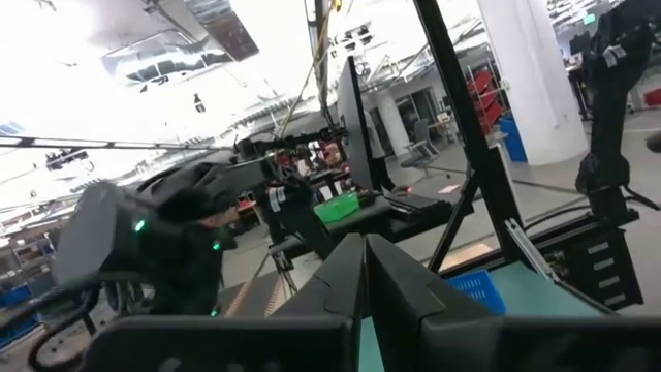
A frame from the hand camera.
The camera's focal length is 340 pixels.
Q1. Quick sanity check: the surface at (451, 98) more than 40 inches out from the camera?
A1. No

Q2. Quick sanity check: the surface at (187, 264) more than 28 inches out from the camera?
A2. No

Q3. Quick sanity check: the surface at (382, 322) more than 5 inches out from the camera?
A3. No

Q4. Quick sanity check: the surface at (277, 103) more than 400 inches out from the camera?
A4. No

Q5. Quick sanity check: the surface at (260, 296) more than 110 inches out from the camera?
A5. Yes

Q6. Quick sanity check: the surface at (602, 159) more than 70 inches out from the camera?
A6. No

